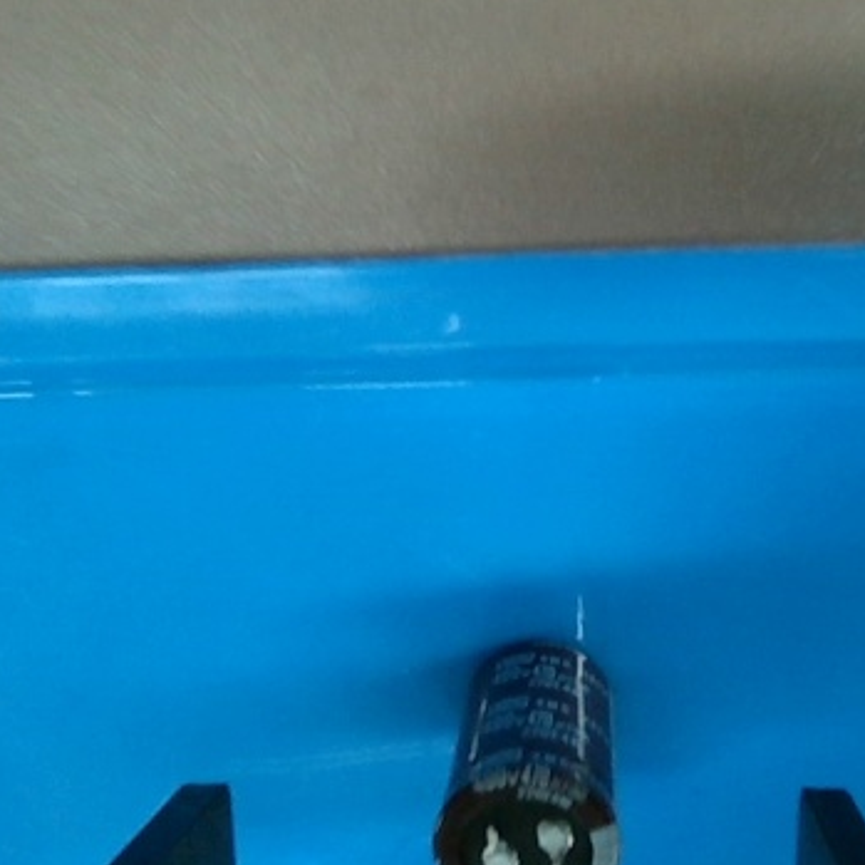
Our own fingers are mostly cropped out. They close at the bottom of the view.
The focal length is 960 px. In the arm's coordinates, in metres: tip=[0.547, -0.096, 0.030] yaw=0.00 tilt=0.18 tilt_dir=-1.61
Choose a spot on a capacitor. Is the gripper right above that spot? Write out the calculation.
Capacitor: pixel (534, 747)
Spot straight below the gripper: (515, 842)
Offset right in the picture ≈ 0.004 m
Offset up in the picture ≈ 0.019 m
Picture right, in the arm's axes = (cos(yaw), sin(yaw)) = (cos(0.00), sin(0.00)) = (1.000, 0.000)
Picture up, in the arm's axes = (-sin(yaw), cos(yaw)) = (0.000, 1.000)
Move = offset right × picture right + offset up × picture up = 0.004 × (1.000, 0.000) + 0.019 × (0.000, 1.000) = (0.004, 0.019) m
Goal = tip + move = (0.547, -0.096) + (0.004, 0.019) = (0.551, -0.077) m
Length of the move = √(0.004² + 0.019²) = 0.019 m
Lined up (within 0.02 m)? 0.019 < 0.02, so yes
